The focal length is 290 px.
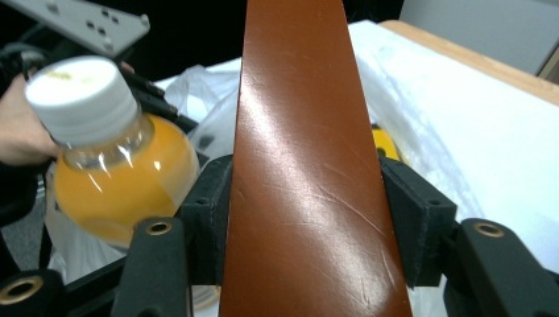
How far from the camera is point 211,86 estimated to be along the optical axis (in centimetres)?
39.4

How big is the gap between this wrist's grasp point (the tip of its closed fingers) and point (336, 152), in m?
0.021

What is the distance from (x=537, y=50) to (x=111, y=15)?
4.815 feet

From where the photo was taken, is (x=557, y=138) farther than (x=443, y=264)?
Yes

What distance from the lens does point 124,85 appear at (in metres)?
0.106

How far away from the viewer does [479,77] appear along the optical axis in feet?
1.245

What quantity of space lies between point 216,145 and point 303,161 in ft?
0.672

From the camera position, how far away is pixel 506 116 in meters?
0.322

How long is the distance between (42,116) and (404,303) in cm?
12.2

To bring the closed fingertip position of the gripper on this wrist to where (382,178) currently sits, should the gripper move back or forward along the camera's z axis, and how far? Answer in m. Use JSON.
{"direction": "back", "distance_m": 0.021}

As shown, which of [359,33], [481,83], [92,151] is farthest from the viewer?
[359,33]

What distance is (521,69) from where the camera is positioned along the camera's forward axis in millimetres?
1168

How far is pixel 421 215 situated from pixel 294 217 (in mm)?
33

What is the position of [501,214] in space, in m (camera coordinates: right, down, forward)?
(0.186, 0.047, 0.237)

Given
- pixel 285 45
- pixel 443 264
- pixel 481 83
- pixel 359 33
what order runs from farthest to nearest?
pixel 359 33, pixel 481 83, pixel 285 45, pixel 443 264

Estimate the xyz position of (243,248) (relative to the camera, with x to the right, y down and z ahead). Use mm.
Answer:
(-10, 24, 77)

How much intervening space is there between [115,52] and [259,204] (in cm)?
19.1

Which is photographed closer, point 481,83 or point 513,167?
point 513,167

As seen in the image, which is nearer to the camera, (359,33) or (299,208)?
(299,208)

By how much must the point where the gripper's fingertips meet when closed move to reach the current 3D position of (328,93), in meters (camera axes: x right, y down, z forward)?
(0.012, -0.034, 0.007)

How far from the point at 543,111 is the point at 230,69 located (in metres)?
0.398

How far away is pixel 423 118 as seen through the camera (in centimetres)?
32.7

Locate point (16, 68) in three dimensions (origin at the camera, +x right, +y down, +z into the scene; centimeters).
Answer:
(-18.6, -6.4, 20.2)

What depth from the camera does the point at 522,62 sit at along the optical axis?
1.154m

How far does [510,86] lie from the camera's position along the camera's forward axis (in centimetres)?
36.3

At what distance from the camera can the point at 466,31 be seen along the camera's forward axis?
124.7 centimetres

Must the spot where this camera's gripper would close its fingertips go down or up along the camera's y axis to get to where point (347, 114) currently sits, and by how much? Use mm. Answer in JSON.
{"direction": "up", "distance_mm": 23}
